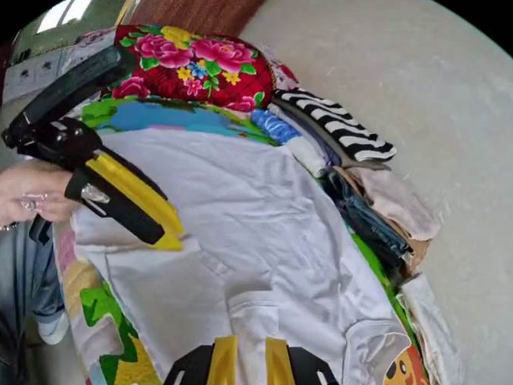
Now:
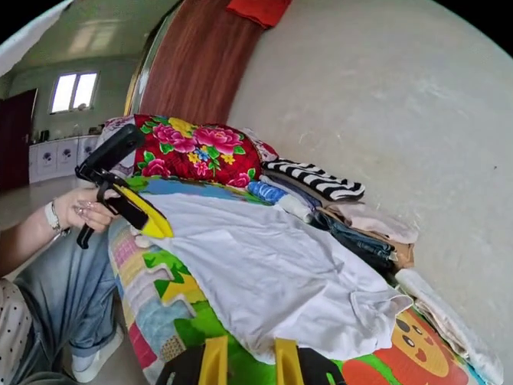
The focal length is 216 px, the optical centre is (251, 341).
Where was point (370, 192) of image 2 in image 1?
[400, 159]
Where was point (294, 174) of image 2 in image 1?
[314, 114]
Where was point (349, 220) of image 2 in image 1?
[370, 197]
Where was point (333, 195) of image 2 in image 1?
[358, 156]
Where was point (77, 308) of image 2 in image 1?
[31, 288]
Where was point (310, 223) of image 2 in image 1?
[322, 182]
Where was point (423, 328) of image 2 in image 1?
[410, 361]
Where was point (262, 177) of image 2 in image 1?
[272, 106]
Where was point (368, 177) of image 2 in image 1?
[404, 143]
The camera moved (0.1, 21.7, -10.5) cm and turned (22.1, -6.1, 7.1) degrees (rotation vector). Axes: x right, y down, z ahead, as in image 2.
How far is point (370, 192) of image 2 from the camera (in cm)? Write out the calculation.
Same point in image 1: (400, 159)
Lens distortion: too large to triangulate
Depth ≈ 96.1 cm
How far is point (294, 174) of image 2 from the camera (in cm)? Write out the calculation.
Same point in image 1: (314, 114)
Lens distortion: too large to triangulate
Depth ≈ 88.9 cm
